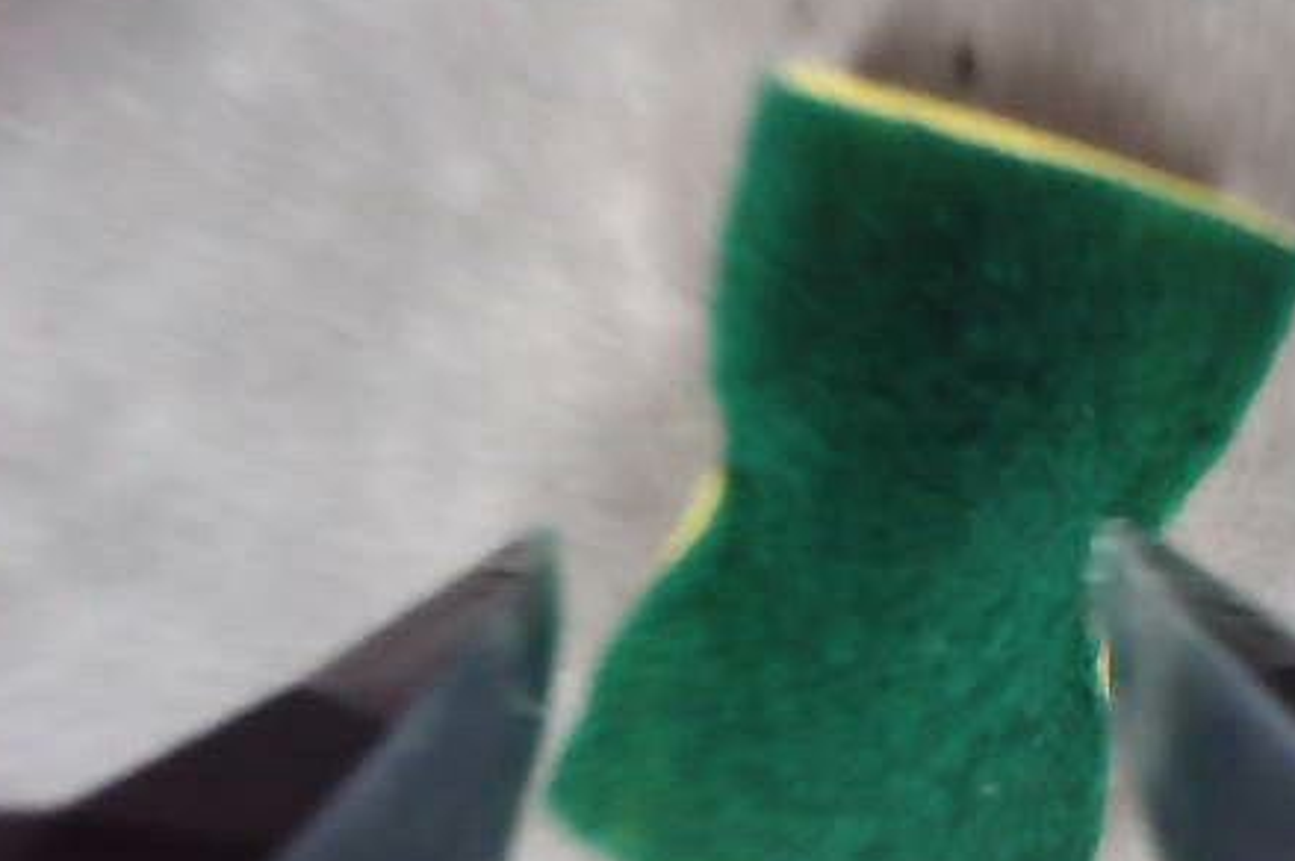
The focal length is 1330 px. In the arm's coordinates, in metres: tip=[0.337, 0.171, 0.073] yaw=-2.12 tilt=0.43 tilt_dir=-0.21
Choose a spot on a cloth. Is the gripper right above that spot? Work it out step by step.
Cloth: pixel (942, 520)
Where the gripper would land: (859, 534)
Offset right in the picture ≈ 0.010 m
Offset up in the picture ≈ 0.001 m
Picture right, in the arm's axes = (cos(yaw), sin(yaw)) = (cos(-2.12), sin(-2.12)) = (-0.522, -0.853)
Picture up, in the arm's axes = (-sin(yaw), cos(yaw)) = (0.853, -0.522)
Move = offset right * picture right + offset up * picture up = 0.010 * (-0.522, -0.853) + 0.001 * (0.853, -0.522) = (-0.004, -0.009) m
Target = tip + move = (0.337, 0.171) + (-0.004, -0.009) = (0.333, 0.162) m
Length of the move = sqrt((-0.004)^2 + (-0.009)^2) = 0.010 m
Lined up (within 0.02 m)? 0.010 < 0.02, so yes
